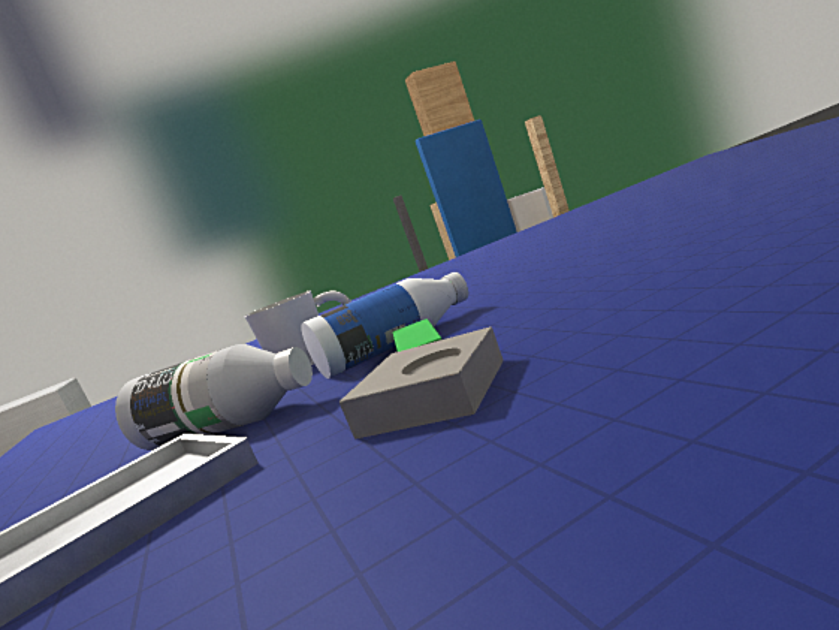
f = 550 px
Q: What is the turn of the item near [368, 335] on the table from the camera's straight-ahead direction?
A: about 65 degrees
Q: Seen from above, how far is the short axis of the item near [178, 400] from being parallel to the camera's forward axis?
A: about 14 degrees
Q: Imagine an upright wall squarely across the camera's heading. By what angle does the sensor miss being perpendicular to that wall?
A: about 81 degrees
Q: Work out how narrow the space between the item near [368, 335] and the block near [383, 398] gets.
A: about 10.2 centimeters
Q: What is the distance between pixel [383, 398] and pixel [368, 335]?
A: about 18.6 centimeters
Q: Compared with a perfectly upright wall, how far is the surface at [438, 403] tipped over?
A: about 0 degrees
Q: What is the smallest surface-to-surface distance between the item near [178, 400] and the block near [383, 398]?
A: about 7.8 centimeters
